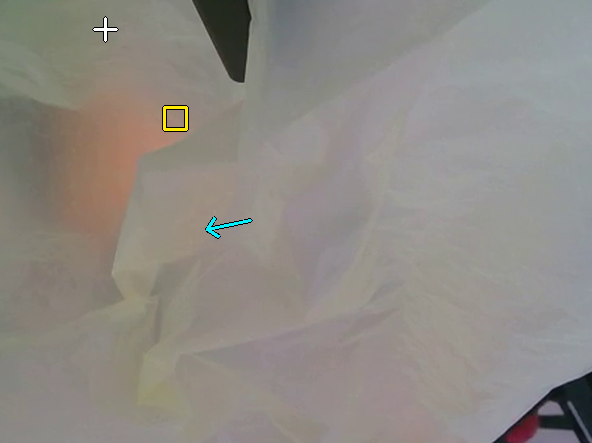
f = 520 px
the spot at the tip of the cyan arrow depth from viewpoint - 230 mm
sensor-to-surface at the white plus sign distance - 210 mm
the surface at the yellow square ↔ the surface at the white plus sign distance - 46 mm
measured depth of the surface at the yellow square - 227 mm
